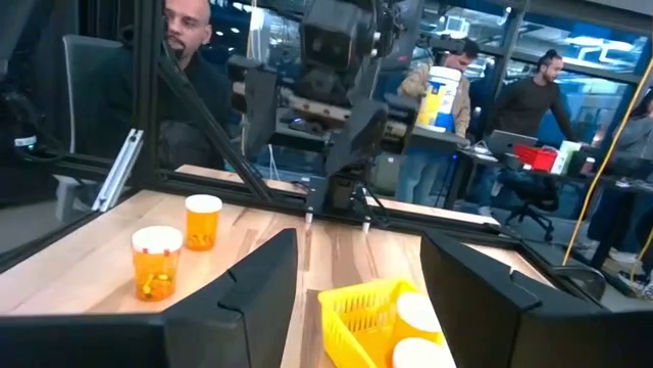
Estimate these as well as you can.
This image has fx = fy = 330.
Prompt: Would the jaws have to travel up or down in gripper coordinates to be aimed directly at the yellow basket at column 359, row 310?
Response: down

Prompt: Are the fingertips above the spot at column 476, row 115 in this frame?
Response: No.

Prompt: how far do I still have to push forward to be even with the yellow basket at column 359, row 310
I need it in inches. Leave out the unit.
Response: 6.9

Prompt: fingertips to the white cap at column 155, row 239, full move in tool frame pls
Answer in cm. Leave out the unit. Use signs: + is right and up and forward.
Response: [-18.9, -11.3, 19.4]

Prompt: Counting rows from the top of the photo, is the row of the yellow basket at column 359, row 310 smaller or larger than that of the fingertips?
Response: Larger.

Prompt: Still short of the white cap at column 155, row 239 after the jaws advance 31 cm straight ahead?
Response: No.

